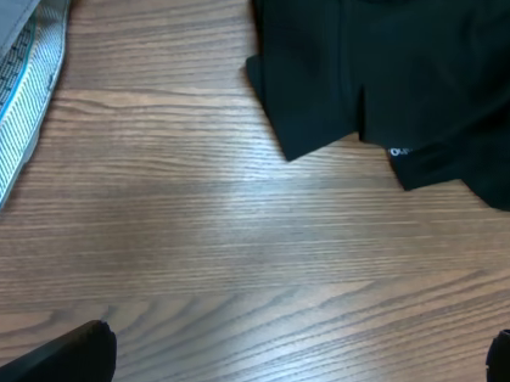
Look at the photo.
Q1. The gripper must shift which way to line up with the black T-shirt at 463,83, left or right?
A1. Right.

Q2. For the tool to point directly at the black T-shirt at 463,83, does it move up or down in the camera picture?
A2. Up.

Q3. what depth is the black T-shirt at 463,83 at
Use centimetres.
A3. 35.1 centimeters.

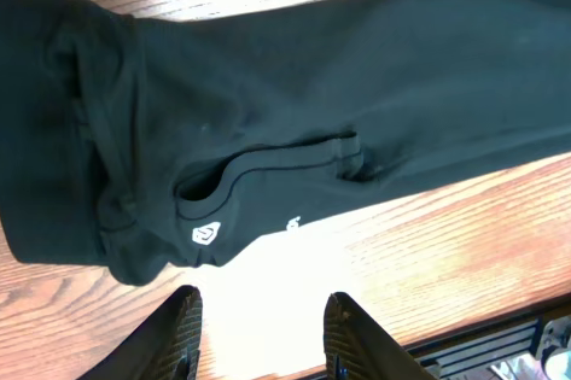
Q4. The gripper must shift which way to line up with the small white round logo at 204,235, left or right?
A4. Left.

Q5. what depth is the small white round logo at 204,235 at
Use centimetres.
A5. 27.9 centimeters.

